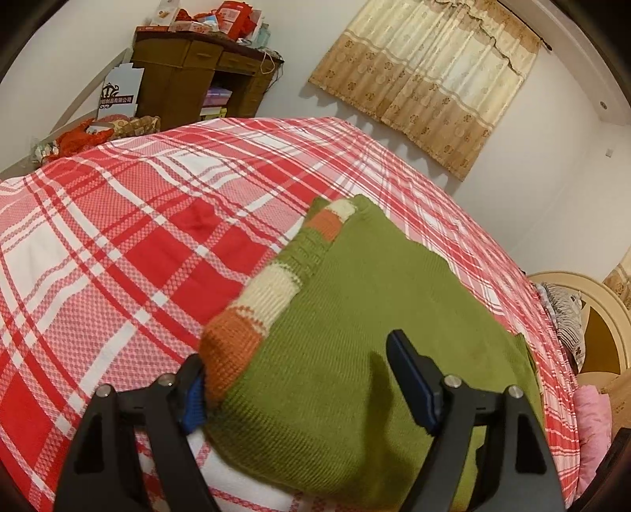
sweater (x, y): (355, 354)
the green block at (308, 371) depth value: No green block visible.
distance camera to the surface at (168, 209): 13 cm.
